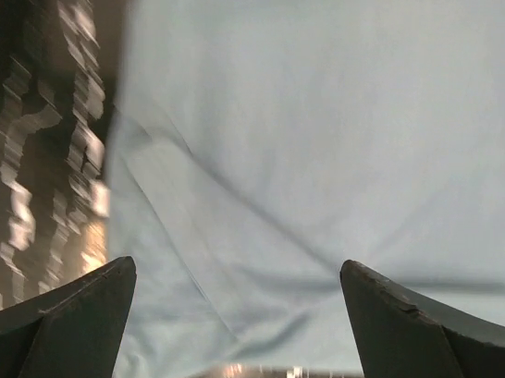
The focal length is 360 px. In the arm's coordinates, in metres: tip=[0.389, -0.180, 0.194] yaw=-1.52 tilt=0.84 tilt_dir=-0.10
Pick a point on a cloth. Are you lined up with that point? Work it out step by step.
Cloth: pixel (295, 138)
Where the gripper would land if lowered vertically: (206, 238)
Offset right in the picture ≈ 0.081 m
Offset up in the picture ≈ 0.093 m
Picture right, in the arm's axes = (cos(yaw), sin(yaw)) = (cos(-1.52), sin(-1.52)) = (0.051, -0.999)
Picture up, in the arm's axes = (-sin(yaw), cos(yaw)) = (0.999, 0.051)
Move = offset right × picture right + offset up × picture up = 0.081 × (0.051, -0.999) + 0.093 × (0.999, 0.051) = (0.097, -0.076) m
New position = tip + move = (0.389, -0.180) + (0.097, -0.076) = (0.486, -0.256) m
Distance to move = √(0.097² + (-0.076)²) = 0.123 m
Lined up (within 0.02 m)? 0.123 ≥ 0.02, so no
